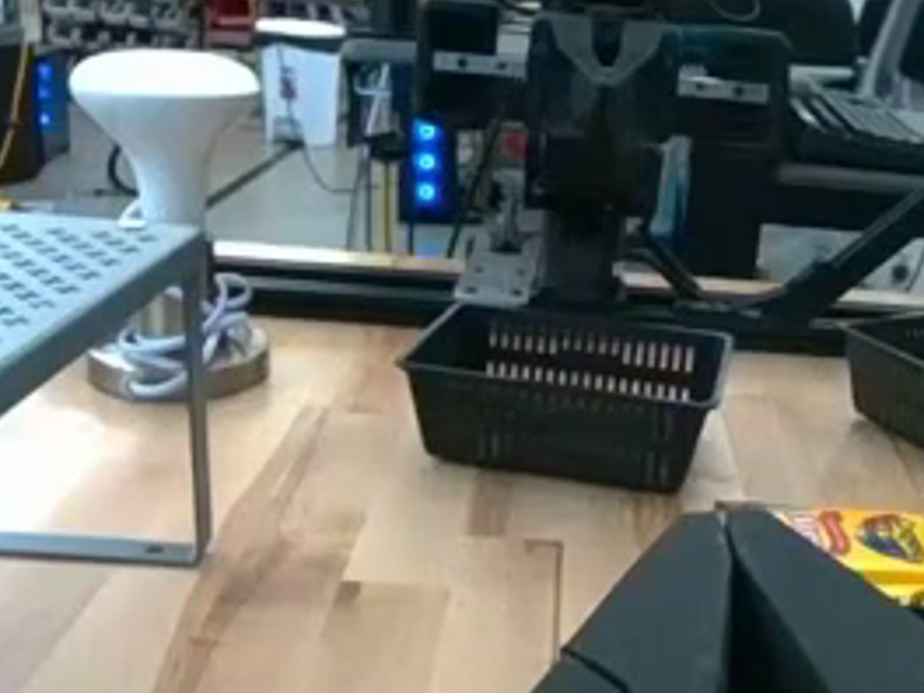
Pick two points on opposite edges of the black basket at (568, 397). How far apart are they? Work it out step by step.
Actual span ≈ 14.1 cm
Edge pixels: (412, 377), (704, 414)
Span in the image = √((704 − 412)² + (414 − 377)²) = 294 px
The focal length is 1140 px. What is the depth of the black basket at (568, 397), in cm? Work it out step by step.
Distance = focal length × actual span ÷ span in the image = 1140 × 14.1 ÷ 294 = 54.7 cm
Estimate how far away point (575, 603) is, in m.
0.452
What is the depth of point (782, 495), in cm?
56.0
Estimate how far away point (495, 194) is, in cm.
78.4
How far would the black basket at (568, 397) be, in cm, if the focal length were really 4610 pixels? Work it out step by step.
Distance = focal length × actual span ÷ span in the image = 4610 × 14.1 ÷ 294 = 221.1 cm
